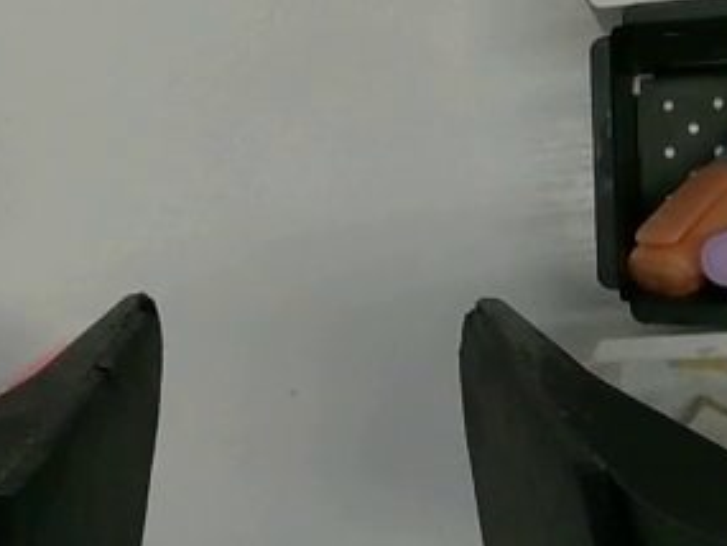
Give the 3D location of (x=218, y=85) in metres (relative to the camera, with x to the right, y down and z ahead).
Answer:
(-0.062, -0.080, 0.422)

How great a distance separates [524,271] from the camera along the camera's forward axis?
1.267ft

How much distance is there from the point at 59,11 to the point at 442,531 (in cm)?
28.0

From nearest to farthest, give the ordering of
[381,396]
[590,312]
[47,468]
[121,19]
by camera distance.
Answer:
1. [47,468]
2. [590,312]
3. [381,396]
4. [121,19]

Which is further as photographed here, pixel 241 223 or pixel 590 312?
pixel 241 223

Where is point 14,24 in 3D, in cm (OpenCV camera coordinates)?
(-16.3, -11.6, 45.3)

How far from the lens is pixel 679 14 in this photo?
262mm

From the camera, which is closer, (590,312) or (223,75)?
(590,312)

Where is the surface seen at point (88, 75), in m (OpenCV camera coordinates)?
(-0.124, -0.089, 0.442)

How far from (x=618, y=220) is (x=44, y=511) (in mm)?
215

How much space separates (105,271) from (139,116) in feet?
0.23

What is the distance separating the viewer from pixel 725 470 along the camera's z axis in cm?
8.6

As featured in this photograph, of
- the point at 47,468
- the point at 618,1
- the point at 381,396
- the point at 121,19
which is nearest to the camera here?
the point at 47,468

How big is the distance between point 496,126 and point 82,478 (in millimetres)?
309

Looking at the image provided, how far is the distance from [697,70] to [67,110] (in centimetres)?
26.9

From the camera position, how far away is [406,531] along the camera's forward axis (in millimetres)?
407

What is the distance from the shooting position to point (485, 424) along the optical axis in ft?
0.43

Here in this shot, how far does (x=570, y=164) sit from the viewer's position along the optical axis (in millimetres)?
378

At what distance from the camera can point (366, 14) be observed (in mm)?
400

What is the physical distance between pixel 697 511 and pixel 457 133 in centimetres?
32.4

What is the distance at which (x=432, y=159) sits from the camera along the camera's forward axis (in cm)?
39.5

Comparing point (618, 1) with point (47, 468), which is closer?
point (47, 468)

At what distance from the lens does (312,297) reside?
414 mm
